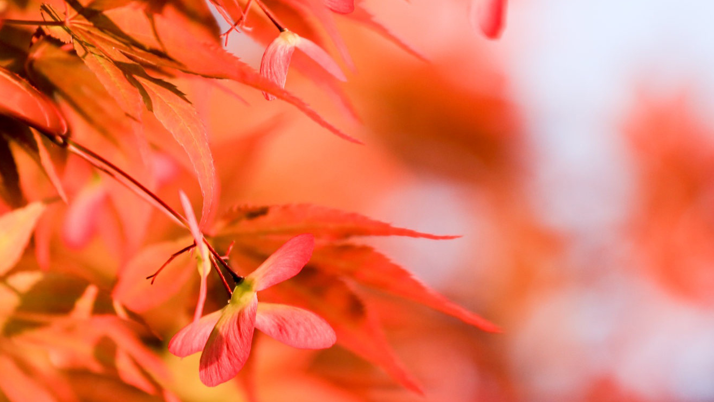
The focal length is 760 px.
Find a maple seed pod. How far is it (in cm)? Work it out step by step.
Position in the image: (284, 58)
Endpoints: (262, 60), (333, 58)
Span in the image = √((333 - 262)² + (60 - 58)²) = 71 px
True span ≈ 1.3 cm
Distance = focal length × true span / span in the image = 760 × 1.3 / 71 = 13.9 cm
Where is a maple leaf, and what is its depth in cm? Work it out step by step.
Position in the image: (307, 224)
Endpoints: (221, 219), (455, 237)
Span in the image = √((455 - 221)² + (237 - 219)²) = 235 px
True span ≈ 4.8 cm
Distance = focal length × true span / span in the image = 760 × 4.8 / 235 = 15.5 cm
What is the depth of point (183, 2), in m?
0.163
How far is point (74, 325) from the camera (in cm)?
16.4
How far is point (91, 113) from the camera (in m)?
0.163
